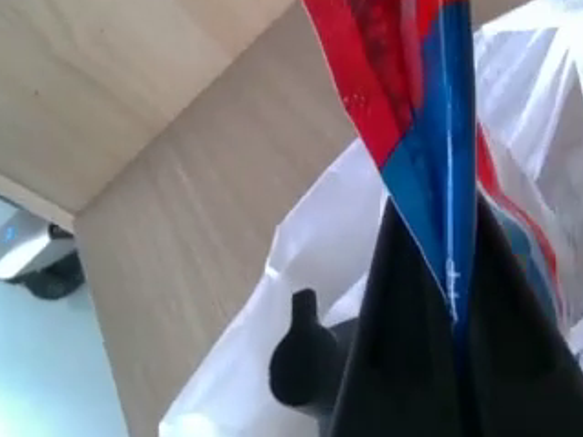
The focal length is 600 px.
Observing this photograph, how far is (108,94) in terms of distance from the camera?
58.4 centimetres

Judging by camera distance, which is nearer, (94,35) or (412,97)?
(412,97)

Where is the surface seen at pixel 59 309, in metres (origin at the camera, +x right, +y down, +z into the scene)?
(-0.653, 0.262, 1.809)

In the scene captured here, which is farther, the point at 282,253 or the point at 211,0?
the point at 211,0

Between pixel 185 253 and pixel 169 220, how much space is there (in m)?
0.047

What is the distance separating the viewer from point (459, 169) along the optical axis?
0.081 metres

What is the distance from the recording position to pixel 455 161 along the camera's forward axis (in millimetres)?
81

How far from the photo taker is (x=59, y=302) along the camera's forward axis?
1.830 meters

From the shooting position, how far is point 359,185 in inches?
14.65

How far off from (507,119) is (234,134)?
0.267m

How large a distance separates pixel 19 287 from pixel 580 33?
200.4 centimetres

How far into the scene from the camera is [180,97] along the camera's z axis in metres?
0.607

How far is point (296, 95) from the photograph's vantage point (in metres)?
0.509

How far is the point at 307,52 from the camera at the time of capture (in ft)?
1.756

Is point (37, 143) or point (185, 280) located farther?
point (37, 143)

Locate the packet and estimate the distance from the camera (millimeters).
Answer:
(408, 68), 88 millimeters

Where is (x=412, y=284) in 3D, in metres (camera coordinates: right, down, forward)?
(0.018, 0.010, 0.086)

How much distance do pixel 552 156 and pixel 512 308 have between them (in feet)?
0.872
